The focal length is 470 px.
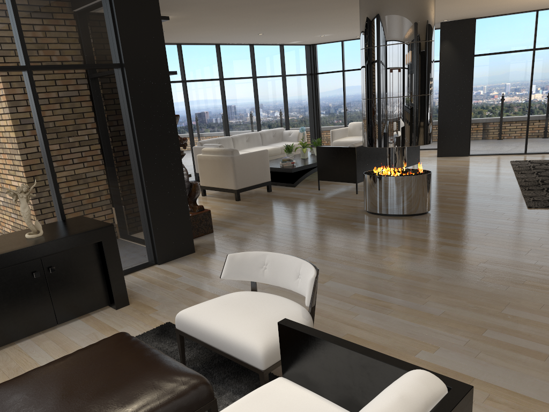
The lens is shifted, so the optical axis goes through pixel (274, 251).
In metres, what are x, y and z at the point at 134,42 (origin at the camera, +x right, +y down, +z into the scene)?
(-1.33, -1.99, 4.52)

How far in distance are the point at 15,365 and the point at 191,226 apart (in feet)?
9.59

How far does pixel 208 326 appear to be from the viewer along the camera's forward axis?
273cm

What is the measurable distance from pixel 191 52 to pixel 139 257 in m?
6.15

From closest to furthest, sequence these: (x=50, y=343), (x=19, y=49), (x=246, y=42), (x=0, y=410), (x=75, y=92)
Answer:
1. (x=0, y=410)
2. (x=50, y=343)
3. (x=19, y=49)
4. (x=75, y=92)
5. (x=246, y=42)

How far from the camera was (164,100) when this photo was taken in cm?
485

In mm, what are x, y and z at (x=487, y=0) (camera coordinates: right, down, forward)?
(3325, -3907, 7385)

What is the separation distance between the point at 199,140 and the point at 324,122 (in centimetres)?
396

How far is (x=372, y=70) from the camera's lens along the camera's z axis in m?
5.75

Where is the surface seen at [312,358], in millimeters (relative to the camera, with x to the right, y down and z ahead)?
(152, 430, 1900)

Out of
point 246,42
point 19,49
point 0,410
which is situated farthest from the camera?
point 246,42

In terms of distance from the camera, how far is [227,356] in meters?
2.64

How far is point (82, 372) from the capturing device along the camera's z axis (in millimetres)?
2254

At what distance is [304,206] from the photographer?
713 centimetres

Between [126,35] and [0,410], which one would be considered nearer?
[0,410]

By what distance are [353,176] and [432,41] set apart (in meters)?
2.48

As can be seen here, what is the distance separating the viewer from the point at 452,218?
588 centimetres

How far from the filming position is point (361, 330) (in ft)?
11.1

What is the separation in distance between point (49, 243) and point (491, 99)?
30.7 feet

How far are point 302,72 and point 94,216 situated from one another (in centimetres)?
881

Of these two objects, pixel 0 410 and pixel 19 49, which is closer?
pixel 0 410

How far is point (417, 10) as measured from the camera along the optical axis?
5.35 metres

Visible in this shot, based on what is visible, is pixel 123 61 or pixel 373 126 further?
pixel 373 126
